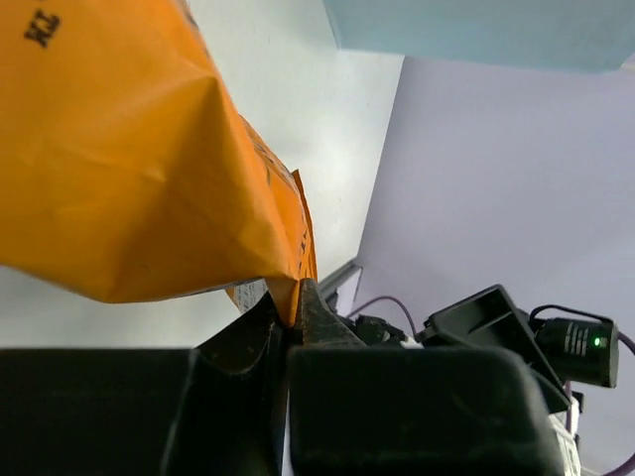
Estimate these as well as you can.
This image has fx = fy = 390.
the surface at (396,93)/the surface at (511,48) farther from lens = surface at (396,93)
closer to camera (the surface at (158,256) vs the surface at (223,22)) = surface at (158,256)
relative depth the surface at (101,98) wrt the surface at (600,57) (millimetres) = -247
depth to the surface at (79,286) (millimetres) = 77
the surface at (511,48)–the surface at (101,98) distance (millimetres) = 385
